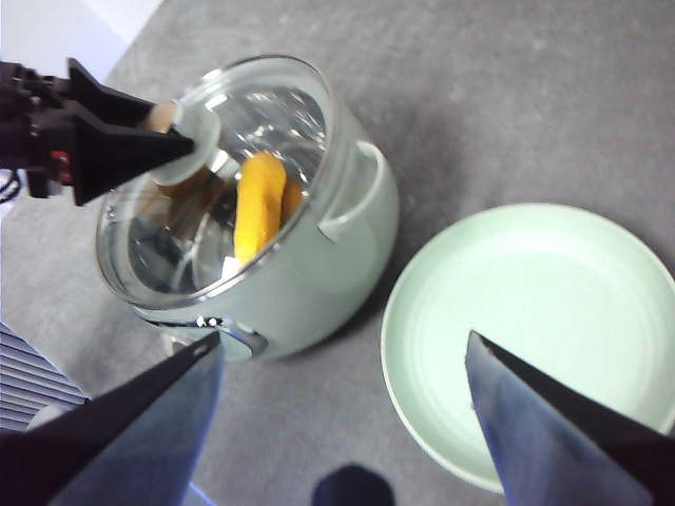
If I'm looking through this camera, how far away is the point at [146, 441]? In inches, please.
About 3 in.
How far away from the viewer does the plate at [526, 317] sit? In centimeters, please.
Close to 35 cm.
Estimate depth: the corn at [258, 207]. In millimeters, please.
Roughly 412 mm.
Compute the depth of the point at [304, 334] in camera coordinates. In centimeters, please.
39 cm or so.
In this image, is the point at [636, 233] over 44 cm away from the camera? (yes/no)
No.
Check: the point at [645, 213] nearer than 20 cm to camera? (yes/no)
No.
